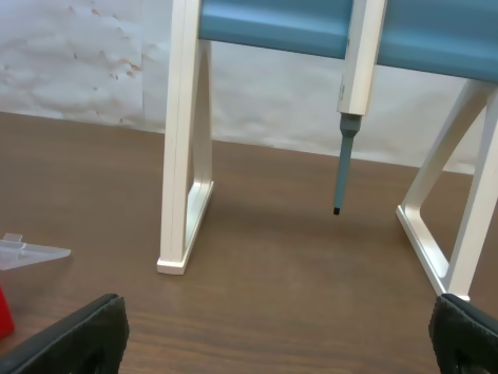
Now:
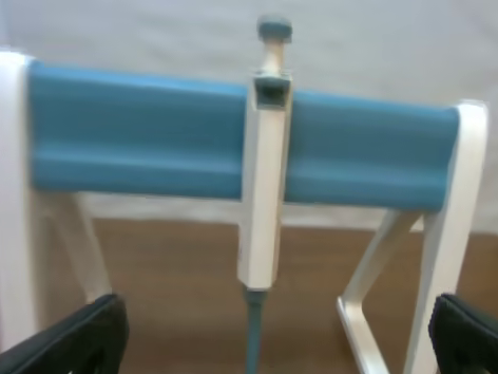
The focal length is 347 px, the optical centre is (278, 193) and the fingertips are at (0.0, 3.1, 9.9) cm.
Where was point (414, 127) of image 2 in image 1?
[487, 5]
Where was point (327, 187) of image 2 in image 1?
[412, 53]
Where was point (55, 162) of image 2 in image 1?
[214, 17]
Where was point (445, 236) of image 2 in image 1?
out of view
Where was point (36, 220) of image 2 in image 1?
[197, 64]
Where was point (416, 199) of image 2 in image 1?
[483, 70]
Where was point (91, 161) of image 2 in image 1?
[238, 18]
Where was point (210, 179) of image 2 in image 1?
[324, 38]
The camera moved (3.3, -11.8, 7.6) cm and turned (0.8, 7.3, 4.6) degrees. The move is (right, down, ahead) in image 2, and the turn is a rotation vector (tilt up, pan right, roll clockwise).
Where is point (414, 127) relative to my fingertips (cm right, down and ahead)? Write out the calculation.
Match in image 1: (487, 5)
Lens distortion: small
With the camera's turn undone = (487, 5) rotated by (-0.8, -7.3, -4.6) degrees = (415, 9)
Shift in y = 9 - 127 = -118 px
Pixels from centre = 9 - 193 = -184 px
Depth = (focal length × move down - pixels from centre × move ahead) / shift = (347 × (-11.8) - (-184) × 7.6) / (-118) = (-4094.6 - (-1398.4)) / (-118) = -2696.2 / (-118) = 22.8 cm
Right of the camera = (x - centre x) × depth / focal length = (414 - 278) × 22.8 / 347 = 8.9 cm
Down from the camera = (y - centre y) × depth / focal length = (127 - 193) × 22.8 / 347 = -4.3 cm
Offset = (right, down, depth) - fingertips = (8.9, -4.3, 22.8) - (0.0, 3.1, 9.9) = (8.9, -7.4, 12.9) cm
Is that point where the fingertips would close? no
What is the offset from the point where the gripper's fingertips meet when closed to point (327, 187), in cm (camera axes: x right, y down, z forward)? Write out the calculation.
Match in image 1: (412, 53)
Lens distortion: small
With the camera's turn undone = (412, 53) rotated by (-0.8, -7.3, -4.6) degrees = (352, 56)
Shift in y = 56 - 187 = -131 px
Pixels from centre = 56 - 193 = -137 px
Depth = (focal length × move down - pixels from centre × move ahead) / shift = (347 × (-11.8) - (-137) × 7.6) / (-131) = (-4094.6 - (-1041.2)) / (-131) = -3053.4 / (-131) = 23.3 cm
Right of the camera = (x - centre x) × depth / focal length = (327 - 278) × 23.3 / 347 = 3.3 cm
Down from the camera = (y - centre y) × depth / focal length = (187 - 193) × 23.3 / 347 = -0.4 cm
Offset = (right, down, depth) - fingertips = (3.3, -0.4, 23.3) - (0.0, 3.1, 9.9) = (3.3, -3.5, 13.4) cm
Is that point where the fingertips would close? no
